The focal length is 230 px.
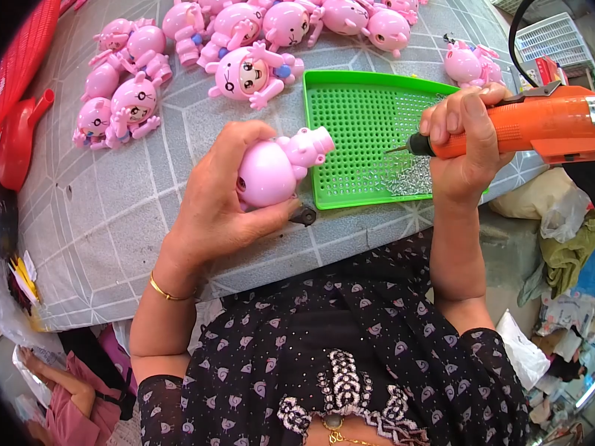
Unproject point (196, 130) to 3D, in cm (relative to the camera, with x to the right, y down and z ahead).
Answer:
(-11.7, -10.5, 22.9)

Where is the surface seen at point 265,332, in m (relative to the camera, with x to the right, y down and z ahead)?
(-0.030, 0.098, 0.189)

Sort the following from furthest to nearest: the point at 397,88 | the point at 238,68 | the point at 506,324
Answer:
the point at 506,324, the point at 397,88, the point at 238,68

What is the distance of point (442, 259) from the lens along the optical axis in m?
0.239

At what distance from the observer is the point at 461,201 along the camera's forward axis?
0.158m

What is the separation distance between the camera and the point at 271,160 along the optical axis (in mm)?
179

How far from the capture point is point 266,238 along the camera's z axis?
0.256m

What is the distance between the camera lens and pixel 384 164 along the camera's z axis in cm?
24.2

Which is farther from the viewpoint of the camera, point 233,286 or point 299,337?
point 233,286

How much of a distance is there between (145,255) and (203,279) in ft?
0.287

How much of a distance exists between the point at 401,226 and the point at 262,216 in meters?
0.177

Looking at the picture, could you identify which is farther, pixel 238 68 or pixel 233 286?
pixel 233 286

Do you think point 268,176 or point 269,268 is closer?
point 268,176

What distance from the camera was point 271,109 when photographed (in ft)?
0.764

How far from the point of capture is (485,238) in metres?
0.424

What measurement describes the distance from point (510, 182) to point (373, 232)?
29.2cm

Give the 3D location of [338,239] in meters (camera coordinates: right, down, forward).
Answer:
(0.047, 0.019, 0.260)

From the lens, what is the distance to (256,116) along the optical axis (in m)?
0.232

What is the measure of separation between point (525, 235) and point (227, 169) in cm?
57.7

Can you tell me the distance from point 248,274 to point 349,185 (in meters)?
0.154

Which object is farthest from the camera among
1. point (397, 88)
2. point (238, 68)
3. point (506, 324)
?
point (506, 324)

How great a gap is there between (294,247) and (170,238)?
0.443 ft

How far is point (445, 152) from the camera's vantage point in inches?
5.99
